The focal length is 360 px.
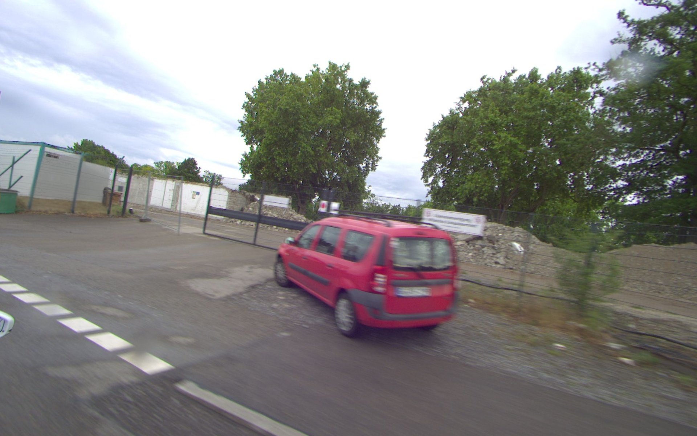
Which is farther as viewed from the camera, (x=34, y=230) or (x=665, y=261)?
(x=665, y=261)

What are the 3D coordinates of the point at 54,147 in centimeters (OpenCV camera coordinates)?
(-1773, -462, 2146)

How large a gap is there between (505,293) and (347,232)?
546cm

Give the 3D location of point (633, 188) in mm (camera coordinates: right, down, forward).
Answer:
(24447, -3271, 30872)

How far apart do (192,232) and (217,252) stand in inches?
142

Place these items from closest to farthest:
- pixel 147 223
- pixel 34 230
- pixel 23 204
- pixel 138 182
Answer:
1. pixel 34 230
2. pixel 147 223
3. pixel 23 204
4. pixel 138 182

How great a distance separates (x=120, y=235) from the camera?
11512mm

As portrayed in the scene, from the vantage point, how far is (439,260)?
556cm

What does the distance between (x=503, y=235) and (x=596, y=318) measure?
17.4m

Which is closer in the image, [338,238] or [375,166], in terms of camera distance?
[338,238]

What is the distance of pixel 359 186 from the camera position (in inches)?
2129

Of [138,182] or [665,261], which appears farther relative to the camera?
[138,182]

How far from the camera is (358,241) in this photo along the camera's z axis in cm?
768

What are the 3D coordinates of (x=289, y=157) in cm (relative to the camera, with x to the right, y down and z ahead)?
(-803, -892, 4731)

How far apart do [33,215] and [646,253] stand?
92.5ft

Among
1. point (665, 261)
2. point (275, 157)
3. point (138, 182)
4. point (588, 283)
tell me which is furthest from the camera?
point (275, 157)

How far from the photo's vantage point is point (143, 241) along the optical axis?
10794mm

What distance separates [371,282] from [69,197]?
15.9 metres

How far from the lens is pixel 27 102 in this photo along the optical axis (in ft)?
49.6

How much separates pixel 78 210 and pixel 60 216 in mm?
805

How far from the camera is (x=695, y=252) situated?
1791cm

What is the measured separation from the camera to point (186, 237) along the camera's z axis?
39.8 ft

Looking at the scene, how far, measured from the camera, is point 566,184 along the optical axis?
38.1 m
